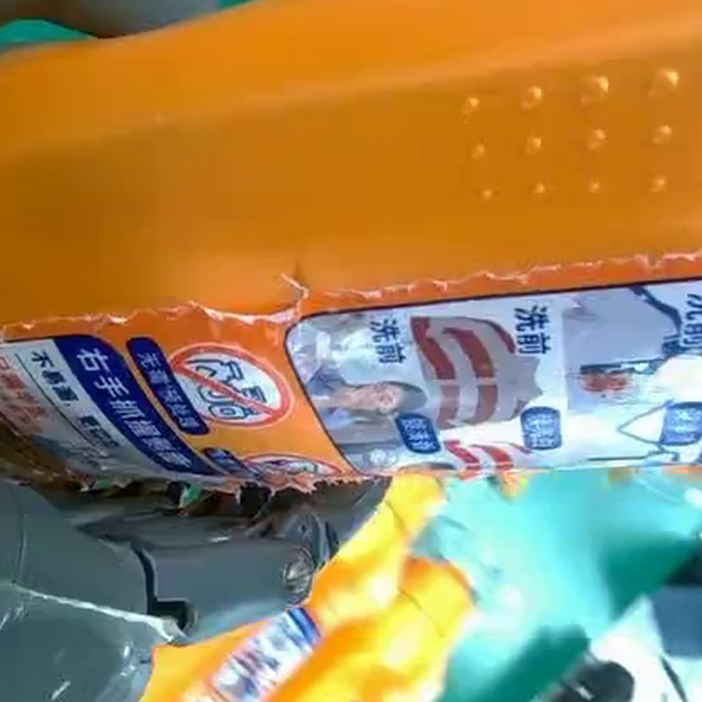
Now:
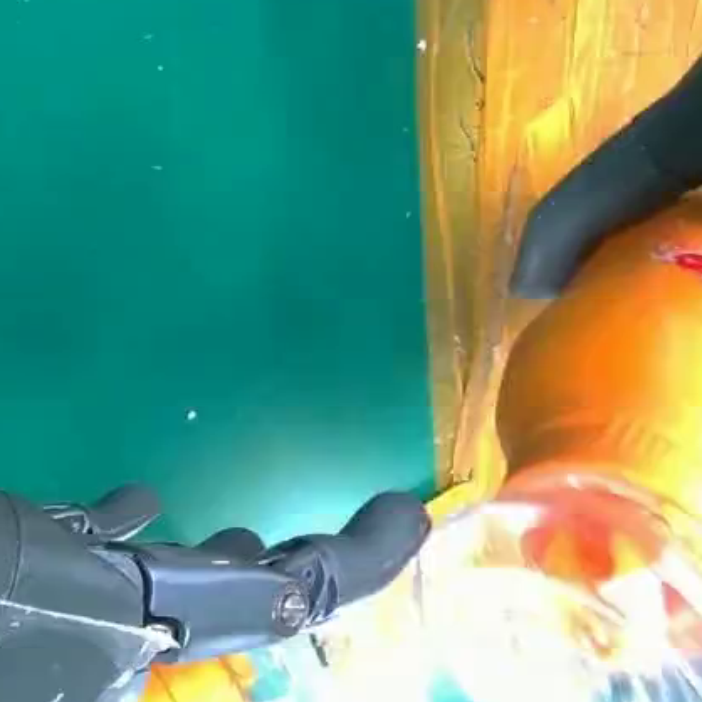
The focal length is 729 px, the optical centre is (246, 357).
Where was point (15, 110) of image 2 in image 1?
out of view
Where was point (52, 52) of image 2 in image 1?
out of view
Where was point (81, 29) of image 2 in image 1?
out of view
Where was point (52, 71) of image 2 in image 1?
out of view
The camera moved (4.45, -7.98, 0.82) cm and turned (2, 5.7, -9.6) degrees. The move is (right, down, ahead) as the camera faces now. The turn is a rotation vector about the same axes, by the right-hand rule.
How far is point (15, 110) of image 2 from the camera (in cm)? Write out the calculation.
Same point in image 1: out of view, so can't triangulate
Depth by eye ≈ 20.4 cm
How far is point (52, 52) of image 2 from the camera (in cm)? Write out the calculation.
Same point in image 1: out of view, so can't triangulate
Depth by eye ≈ 20.2 cm
